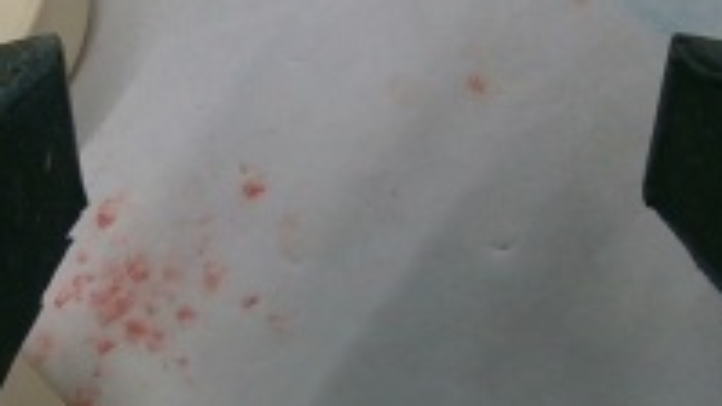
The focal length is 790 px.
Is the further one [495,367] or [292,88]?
[292,88]

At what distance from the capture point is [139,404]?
14.3cm

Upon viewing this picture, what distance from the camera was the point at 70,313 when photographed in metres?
0.15

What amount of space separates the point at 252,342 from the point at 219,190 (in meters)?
0.03

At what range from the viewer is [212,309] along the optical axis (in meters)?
0.14

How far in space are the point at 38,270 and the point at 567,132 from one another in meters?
0.09

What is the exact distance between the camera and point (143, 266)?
15.1 cm

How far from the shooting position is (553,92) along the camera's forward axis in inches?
5.35

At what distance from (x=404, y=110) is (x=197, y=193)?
0.04 meters

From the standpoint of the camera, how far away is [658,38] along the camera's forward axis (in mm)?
133

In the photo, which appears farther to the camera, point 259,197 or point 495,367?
point 259,197

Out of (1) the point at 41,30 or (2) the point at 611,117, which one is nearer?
(2) the point at 611,117

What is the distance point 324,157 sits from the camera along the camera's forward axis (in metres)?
0.15

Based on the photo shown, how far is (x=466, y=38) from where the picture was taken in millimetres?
144

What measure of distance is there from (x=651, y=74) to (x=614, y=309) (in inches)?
1.57

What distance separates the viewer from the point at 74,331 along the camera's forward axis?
5.96 inches

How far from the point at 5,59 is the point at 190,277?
0.203ft

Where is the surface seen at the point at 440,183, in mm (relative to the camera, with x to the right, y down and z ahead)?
(14, -4, 138)

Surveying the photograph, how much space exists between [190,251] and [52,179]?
52mm

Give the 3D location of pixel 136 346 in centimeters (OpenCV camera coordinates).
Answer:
(-4.2, 2.6, 14.6)

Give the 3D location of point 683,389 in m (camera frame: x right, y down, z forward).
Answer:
(0.046, 0.026, 0.117)
